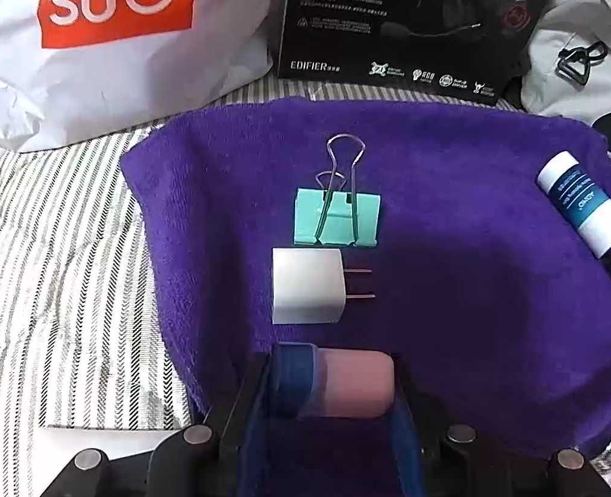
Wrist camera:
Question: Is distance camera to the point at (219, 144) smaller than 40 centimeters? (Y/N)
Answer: Y.

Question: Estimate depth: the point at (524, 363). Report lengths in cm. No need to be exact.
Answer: 16 centimeters.

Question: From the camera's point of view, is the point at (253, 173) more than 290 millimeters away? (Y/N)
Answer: N.

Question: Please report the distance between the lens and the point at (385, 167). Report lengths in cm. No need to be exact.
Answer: 22 centimeters.

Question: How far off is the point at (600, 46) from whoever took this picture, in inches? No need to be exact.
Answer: 9 inches.

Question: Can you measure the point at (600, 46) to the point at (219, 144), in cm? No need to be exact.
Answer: 35 centimeters.

